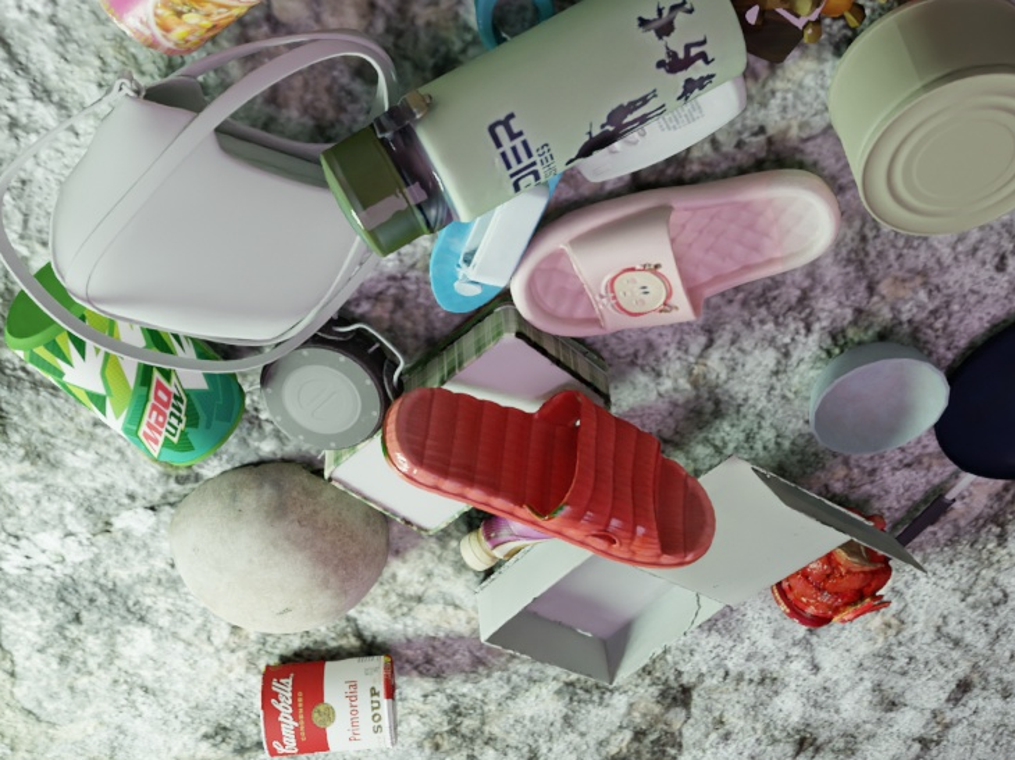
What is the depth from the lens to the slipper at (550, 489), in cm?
87.5
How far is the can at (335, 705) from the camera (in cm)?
118.7
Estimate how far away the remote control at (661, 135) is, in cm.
76.8
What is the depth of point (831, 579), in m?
1.061
